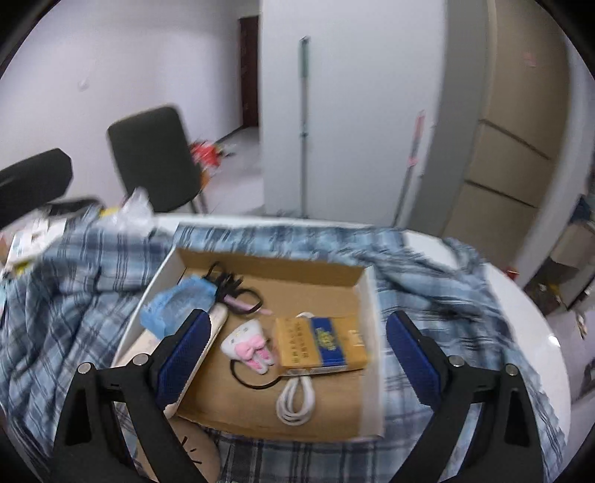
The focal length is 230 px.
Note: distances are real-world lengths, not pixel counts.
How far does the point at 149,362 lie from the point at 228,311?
184 mm

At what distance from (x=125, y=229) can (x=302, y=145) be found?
3.572 feet

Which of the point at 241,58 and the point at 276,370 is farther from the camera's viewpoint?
the point at 241,58

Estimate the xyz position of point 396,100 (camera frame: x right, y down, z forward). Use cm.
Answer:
(51.4, -75.7, 91.2)

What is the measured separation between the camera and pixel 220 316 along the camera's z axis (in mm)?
224

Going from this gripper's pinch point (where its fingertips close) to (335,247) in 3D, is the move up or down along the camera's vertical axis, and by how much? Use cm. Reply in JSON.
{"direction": "up", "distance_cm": 3.7}

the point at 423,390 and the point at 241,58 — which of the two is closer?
the point at 423,390

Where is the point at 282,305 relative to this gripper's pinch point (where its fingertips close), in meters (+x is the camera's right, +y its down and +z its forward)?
(-0.017, 0.029, 0.125)

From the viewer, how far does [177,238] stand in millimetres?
324

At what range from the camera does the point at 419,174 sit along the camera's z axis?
1156 mm

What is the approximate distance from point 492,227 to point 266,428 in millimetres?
1108

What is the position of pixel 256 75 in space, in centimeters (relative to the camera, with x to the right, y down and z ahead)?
(-66.9, -285.2, 295.2)

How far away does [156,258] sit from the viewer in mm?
274

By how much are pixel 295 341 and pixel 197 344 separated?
0.366 ft

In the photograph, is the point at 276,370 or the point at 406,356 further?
the point at 276,370

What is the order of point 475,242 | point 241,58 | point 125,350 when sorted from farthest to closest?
point 241,58 > point 475,242 > point 125,350

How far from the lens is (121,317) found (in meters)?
0.222

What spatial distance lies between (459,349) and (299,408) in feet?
0.630

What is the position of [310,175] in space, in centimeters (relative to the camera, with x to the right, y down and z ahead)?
(8.3, -42.8, 129.2)

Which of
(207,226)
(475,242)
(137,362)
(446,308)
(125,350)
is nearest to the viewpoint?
(137,362)

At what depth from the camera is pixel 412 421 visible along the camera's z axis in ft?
0.487

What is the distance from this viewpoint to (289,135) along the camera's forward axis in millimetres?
1155

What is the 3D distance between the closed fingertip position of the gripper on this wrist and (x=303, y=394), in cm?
10.5

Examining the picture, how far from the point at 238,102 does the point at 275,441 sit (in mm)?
4257

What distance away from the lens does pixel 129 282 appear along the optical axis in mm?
243

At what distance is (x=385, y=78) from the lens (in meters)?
0.846

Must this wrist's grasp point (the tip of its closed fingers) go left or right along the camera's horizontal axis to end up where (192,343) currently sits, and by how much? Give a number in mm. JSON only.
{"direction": "left", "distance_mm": 46}
